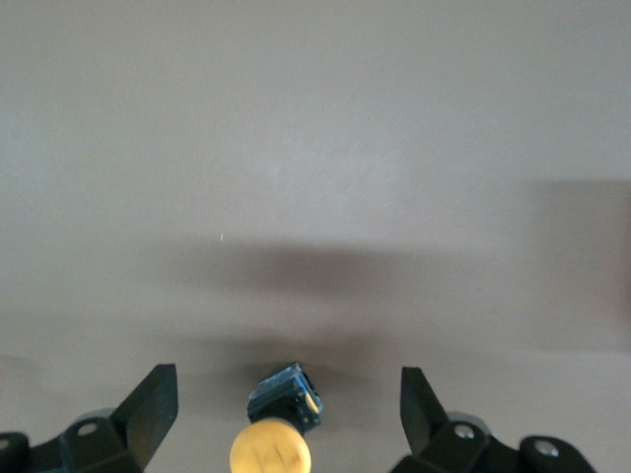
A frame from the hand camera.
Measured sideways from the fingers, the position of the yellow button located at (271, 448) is 1.1 centimetres to the left.
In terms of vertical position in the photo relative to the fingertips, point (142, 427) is further down.
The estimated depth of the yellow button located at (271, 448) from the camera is 17.7 centimetres.
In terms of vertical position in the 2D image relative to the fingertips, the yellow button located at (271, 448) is further down.
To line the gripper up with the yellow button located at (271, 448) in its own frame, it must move 4.0 centimetres down.
